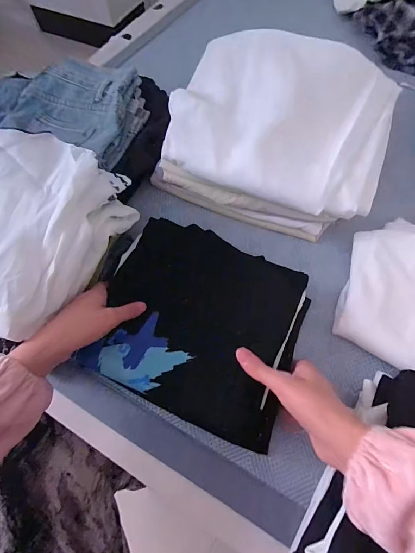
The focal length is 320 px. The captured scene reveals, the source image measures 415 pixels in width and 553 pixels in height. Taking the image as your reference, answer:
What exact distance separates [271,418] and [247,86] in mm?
463

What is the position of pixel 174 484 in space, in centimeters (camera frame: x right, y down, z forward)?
(-7.3, 45.7, 70.5)

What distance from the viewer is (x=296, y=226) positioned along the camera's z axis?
481mm

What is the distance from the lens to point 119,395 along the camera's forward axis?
0.38 meters

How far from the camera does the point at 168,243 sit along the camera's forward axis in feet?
1.42

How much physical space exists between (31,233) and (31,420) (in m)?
0.19

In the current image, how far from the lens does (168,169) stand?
0.50 m

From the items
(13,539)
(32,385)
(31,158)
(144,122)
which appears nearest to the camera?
(32,385)

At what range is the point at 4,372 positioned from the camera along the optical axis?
0.955ft

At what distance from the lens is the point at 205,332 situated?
397mm

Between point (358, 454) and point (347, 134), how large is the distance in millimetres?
399

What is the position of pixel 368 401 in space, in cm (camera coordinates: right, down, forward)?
(17.6, 13.7, 35.2)

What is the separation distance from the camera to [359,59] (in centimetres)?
48.0

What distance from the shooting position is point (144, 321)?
15.67 inches

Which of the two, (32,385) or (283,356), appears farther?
(283,356)

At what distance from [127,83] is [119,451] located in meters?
0.66

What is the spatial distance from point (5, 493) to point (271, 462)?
0.994ft

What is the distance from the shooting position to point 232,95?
0.48m

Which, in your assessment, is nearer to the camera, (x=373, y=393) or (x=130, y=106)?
(x=373, y=393)

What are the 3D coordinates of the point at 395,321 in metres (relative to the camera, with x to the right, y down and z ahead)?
(0.237, 0.057, 0.406)

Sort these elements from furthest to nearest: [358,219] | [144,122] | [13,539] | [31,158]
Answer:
[144,122]
[358,219]
[31,158]
[13,539]

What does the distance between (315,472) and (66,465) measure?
0.993ft

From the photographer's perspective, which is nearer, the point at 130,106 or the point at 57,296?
the point at 57,296
